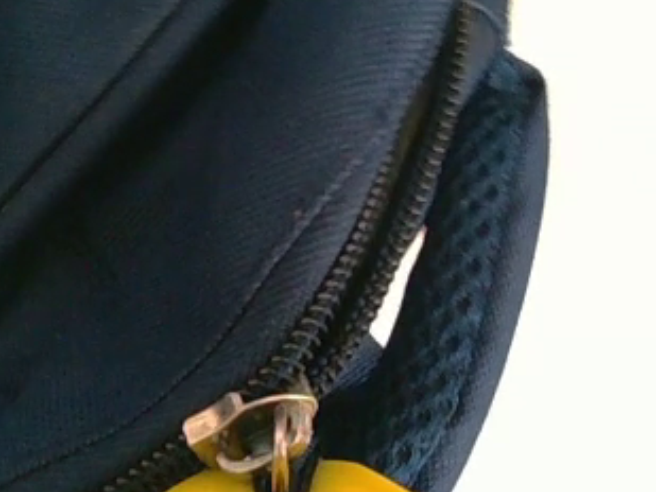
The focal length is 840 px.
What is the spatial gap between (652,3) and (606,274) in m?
0.10

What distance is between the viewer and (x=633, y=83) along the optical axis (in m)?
0.31

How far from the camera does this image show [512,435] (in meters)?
0.29

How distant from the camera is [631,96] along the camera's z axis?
0.31 m

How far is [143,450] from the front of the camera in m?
0.10

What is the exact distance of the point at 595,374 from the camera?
0.998ft

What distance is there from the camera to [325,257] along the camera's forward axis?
0.10 meters

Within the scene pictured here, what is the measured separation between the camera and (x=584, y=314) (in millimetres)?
301

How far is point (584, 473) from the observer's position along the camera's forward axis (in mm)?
304

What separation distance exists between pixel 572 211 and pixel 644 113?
5.0 cm

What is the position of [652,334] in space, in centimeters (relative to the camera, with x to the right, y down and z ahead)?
(11.9, 3.2, 31.7)

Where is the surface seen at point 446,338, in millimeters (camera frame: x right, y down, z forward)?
(16, 13, 119)
